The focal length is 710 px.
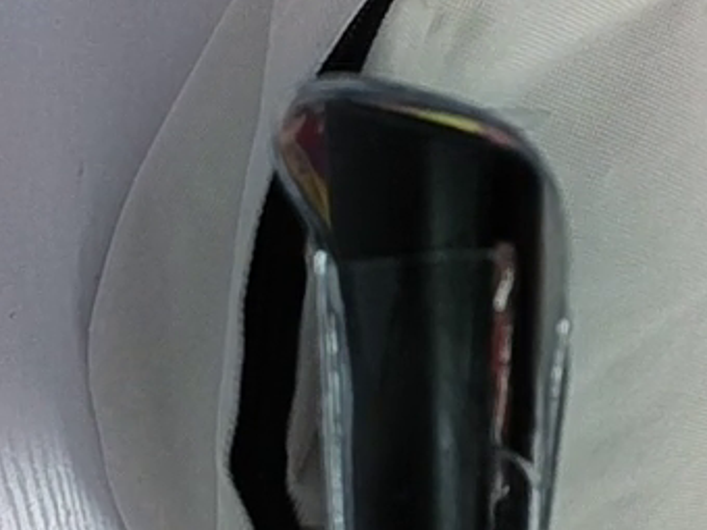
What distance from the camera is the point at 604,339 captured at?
0.482ft

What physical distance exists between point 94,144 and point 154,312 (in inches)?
1.88

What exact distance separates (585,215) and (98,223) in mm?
122

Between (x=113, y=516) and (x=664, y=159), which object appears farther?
(x=113, y=516)

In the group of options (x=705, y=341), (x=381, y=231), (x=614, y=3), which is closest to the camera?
(x=381, y=231)

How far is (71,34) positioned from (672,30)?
147mm

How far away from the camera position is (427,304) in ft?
0.162

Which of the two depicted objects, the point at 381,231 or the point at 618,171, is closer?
the point at 381,231

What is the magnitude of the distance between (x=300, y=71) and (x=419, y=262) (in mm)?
74

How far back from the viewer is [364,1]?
115 mm

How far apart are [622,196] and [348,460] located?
11.1cm

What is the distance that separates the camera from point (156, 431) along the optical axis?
0.566ft

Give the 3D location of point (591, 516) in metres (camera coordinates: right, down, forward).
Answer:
(0.056, 0.061, 0.156)

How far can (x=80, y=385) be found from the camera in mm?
181

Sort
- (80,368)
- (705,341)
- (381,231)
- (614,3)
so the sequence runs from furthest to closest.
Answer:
1. (80,368)
2. (705,341)
3. (614,3)
4. (381,231)

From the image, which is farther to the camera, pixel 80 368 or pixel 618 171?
pixel 80 368

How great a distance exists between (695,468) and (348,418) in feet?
0.488

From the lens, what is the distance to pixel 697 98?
0.471 feet

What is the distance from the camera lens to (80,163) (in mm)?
175

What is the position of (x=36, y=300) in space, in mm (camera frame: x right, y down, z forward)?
(-83, 9, 172)

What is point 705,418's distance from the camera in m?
0.161

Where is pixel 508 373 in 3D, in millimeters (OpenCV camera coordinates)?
(12, 8, 52)

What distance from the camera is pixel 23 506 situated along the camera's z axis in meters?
0.173
